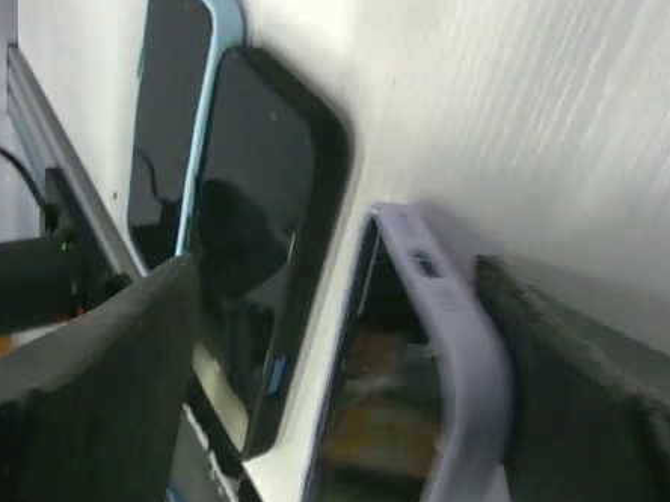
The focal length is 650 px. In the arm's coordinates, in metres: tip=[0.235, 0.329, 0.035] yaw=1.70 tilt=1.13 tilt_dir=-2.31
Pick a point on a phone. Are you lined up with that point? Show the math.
Phone: pixel (193, 27)
Where the gripper would land, going straight down: (379, 261)
Gap right in the image ≈ -0.118 m
Gap up in the image ≈ 0.068 m
Image right, in the arm's axes = (cos(yaw), sin(yaw)) = (cos(1.70), sin(1.70)) = (-0.129, 0.992)
Image up, in the arm's axes = (-sin(yaw), cos(yaw)) = (-0.992, -0.129)
Move = gap right · image right + gap up · image up = -0.118 · (-0.129, 0.992) + 0.068 · (-0.992, -0.129) = (-0.052, -0.126) m
Goal = tip + move = (0.235, 0.329) + (-0.052, -0.126) = (0.183, 0.203) m
Length of the move = √((-0.052)² + (-0.126)²) = 0.136 m
Lined up (within 0.02 m)? 0.136 ≥ 0.02, so no
